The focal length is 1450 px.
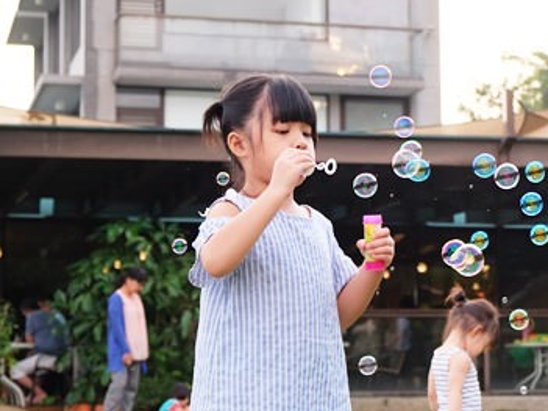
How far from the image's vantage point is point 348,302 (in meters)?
3.75

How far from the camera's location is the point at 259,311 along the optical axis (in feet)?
11.7

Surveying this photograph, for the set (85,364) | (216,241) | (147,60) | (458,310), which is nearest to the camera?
(216,241)

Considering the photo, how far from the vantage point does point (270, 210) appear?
334cm

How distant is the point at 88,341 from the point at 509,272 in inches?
382

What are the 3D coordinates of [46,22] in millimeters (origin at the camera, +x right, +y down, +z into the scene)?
(-5378, -4311, 34365)

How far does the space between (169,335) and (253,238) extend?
552 inches

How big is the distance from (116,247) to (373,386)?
11.9 ft

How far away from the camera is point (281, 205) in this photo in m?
3.50

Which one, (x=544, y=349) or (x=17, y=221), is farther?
(x=17, y=221)

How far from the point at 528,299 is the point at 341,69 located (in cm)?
611

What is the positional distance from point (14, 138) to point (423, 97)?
47.7ft

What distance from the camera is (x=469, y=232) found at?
25.0 m

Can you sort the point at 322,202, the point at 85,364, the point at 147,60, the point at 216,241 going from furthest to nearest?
the point at 147,60, the point at 322,202, the point at 85,364, the point at 216,241

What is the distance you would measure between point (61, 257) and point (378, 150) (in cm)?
831

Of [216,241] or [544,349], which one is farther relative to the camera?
[544,349]

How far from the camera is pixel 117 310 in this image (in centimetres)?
1540

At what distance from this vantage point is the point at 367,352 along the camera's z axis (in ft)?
59.2

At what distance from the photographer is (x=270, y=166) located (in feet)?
11.8

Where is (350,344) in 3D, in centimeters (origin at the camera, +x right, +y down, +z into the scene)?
(96, 174, 1816)

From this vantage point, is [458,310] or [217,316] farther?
[458,310]

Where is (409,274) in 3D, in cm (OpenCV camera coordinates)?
(231, 117, 2459)

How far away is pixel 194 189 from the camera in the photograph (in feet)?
66.8
